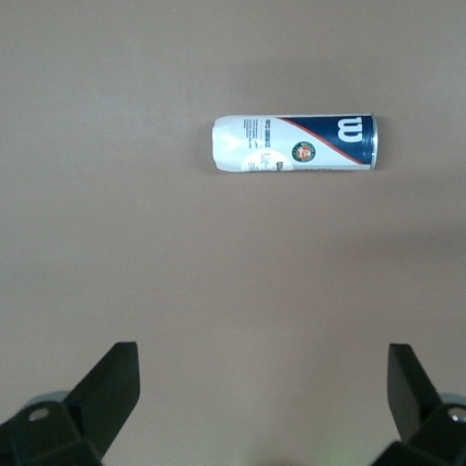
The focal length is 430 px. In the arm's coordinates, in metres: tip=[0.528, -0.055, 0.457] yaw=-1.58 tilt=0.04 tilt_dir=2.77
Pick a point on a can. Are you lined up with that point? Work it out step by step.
Can: pixel (292, 142)
Spot straight below the gripper: (287, 211)
Gap right in the picture ≈ 0.009 m
Gap up in the picture ≈ 0.096 m
Picture right, in the arm's axes = (cos(yaw), sin(yaw)) = (cos(-1.58), sin(-1.58)) = (-0.009, -1.000)
Picture up, in the arm's axes = (-sin(yaw), cos(yaw)) = (1.000, -0.009)
Move = gap right × picture right + gap up × picture up = 0.009 × (-0.009, -1.000) + 0.096 × (1.000, -0.009) = (0.096, -0.010) m
New position = tip + move = (0.528, -0.055) + (0.096, -0.010) = (0.624, -0.065) m
Length of the move = √(0.096² + (-0.010)²) = 0.097 m
Lined up (within 0.02 m)? 0.097 ≥ 0.02, so no
